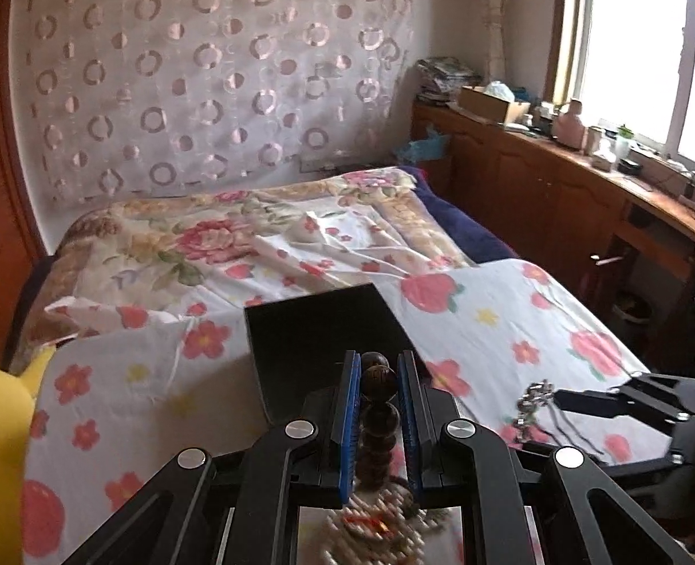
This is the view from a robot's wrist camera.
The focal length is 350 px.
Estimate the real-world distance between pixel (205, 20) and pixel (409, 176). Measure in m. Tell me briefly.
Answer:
In the real scene, pixel (205, 20) and pixel (409, 176) are separated by 1.36 m, point to point.
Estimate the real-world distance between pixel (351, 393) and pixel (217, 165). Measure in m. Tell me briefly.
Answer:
In the real scene, pixel (351, 393) and pixel (217, 165) are separated by 2.03 m, point to point.
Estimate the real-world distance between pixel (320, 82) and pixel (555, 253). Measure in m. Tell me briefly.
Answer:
In the real scene, pixel (320, 82) and pixel (555, 253) are separated by 1.54 m, point to point.
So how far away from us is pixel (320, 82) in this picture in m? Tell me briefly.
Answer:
Relative to the camera, pixel (320, 82) sits at a depth of 1.77 m.
